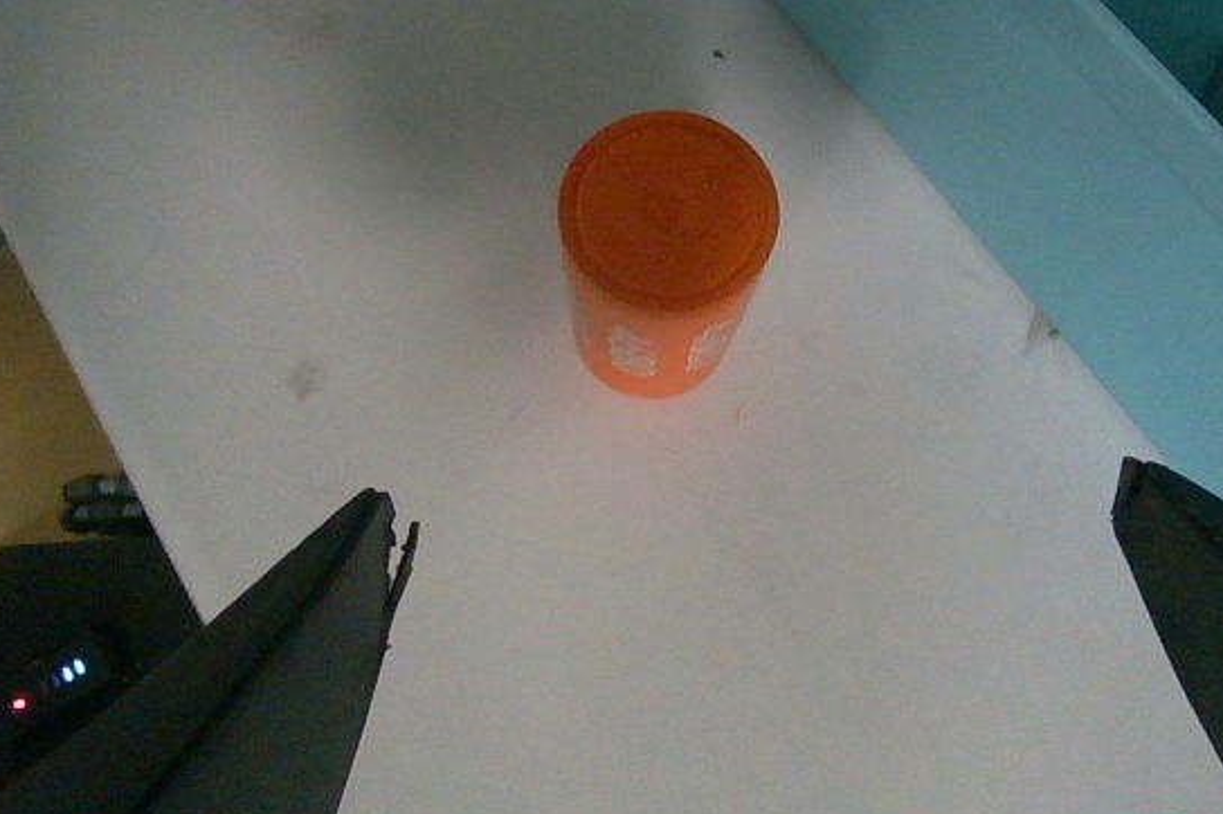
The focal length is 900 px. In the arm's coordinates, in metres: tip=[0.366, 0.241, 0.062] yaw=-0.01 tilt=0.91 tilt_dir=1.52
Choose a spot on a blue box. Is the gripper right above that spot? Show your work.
Blue box: at (1203, 297)
Going straight down, the gripper lands at: (641, 590)
Offset right in the picture ≈ 0.116 m
Offset up in the picture ≈ 0.057 m
Picture right, in the arm's axes = (cos(yaw), sin(yaw)) = (cos(-0.01), sin(-0.01)) = (1.000, -0.010)
Picture up, in the arm's axes = (-sin(yaw), cos(yaw)) = (0.010, 1.000)
Move = offset right × picture right + offset up × picture up = 0.116 × (1.000, -0.010) + 0.057 × (0.010, 1.000) = (0.117, 0.056) m
Target = tip + move = (0.366, 0.241) + (0.117, 0.056) = (0.483, 0.297) m
Distance to move = √(0.117² + 0.056²) = 0.130 m
Lined up (within 0.02 m)? 0.130 ≥ 0.02, so no
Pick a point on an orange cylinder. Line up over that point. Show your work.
Orange cylinder: at (671, 196)
Going straight down, the gripper lands at: (641, 590)
Offset right in the picture ≈ -0.001 m
Offset up in the picture ≈ 0.068 m
Picture right, in the arm's axes = (cos(yaw), sin(yaw)) = (cos(-0.01), sin(-0.01)) = (1.000, -0.010)
Picture up, in the arm's axes = (-sin(yaw), cos(yaw)) = (0.010, 1.000)
Move = offset right × picture right + offset up × picture up = -0.001 × (1.000, -0.010) + 0.068 × (0.010, 1.000) = (0.000, 0.068) m
Target = tip + move = (0.366, 0.241) + (0.000, 0.068) = (0.366, 0.309) m
Distance to move = √(0.000² + 0.068²) = 0.068 m
Already lined up (within 0.02 m)? 0.068 ≥ 0.02, so no
